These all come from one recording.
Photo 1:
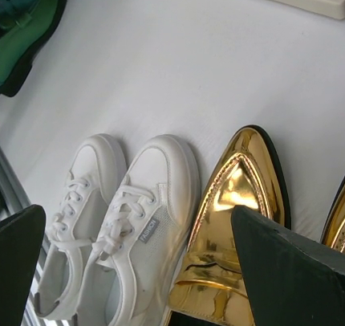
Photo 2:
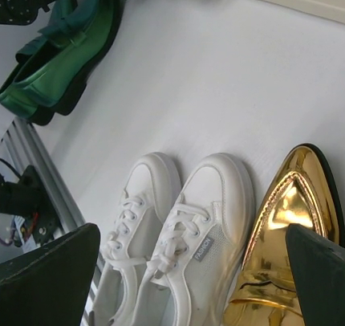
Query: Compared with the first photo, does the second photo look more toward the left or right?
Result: left
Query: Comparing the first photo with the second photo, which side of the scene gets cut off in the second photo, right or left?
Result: right
